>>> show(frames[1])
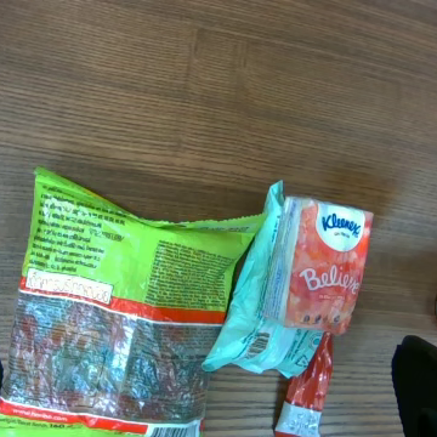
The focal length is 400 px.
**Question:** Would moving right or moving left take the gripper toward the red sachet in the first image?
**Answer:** Right.

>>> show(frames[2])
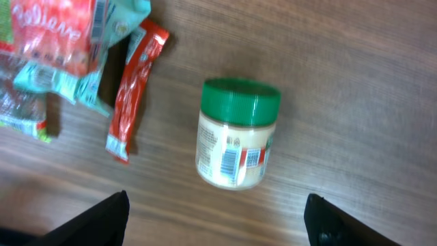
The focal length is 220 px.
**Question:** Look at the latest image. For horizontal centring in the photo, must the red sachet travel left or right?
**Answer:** Right.

